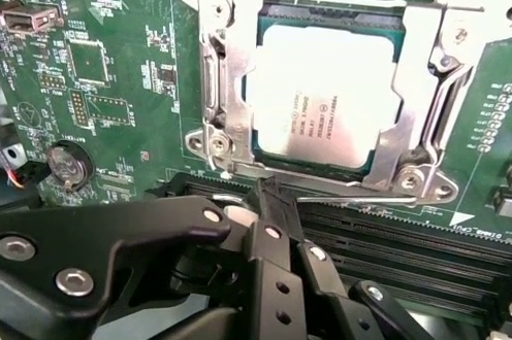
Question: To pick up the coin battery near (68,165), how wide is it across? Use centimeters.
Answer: 2.2 centimeters.

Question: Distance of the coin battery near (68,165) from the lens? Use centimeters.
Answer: 19.0 centimeters.

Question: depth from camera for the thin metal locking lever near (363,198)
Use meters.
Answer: 0.150 meters.

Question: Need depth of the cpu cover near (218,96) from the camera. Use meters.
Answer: 0.143 meters.

